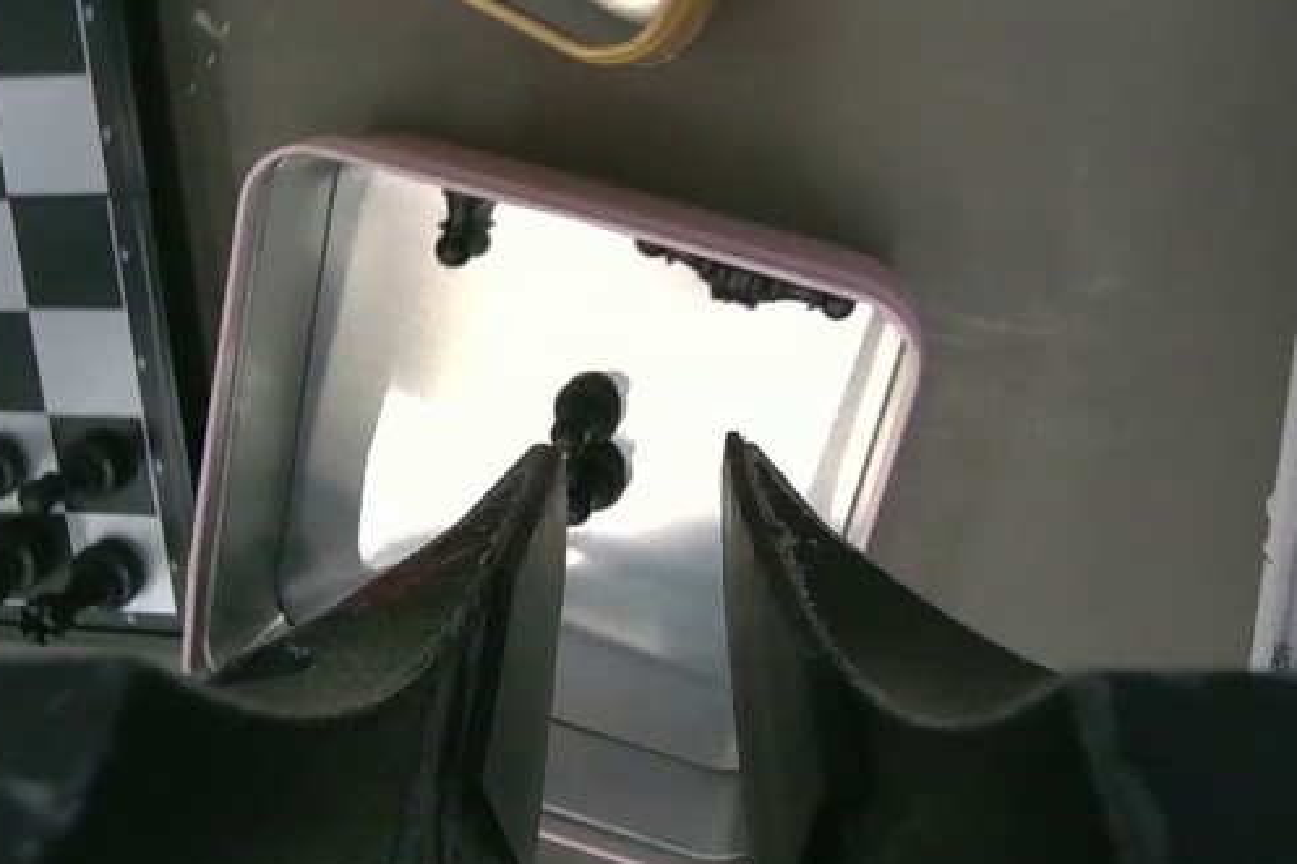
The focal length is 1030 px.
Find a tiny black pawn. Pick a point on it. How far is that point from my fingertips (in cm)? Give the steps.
Where the fingertips would meet: pixel (644, 461), depth ~ 14.9 cm
Tiny black pawn: pixel (598, 471), depth ~ 31.0 cm
Ahead = object depth - fingertip depth = 31.0 - 14.9 = 16.1 cm
Right of the fingertips ~ -1.8 cm
Down from the fingertips ~ 2.5 cm
Distance = sqrt(ahead**2 + right**2 + down**2) = sqrt(16.1**2 + (-1.8)**2 + 2.5**2) = 16.4 cm
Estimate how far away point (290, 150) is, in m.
0.26
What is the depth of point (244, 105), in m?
0.32
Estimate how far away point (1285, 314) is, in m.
0.28
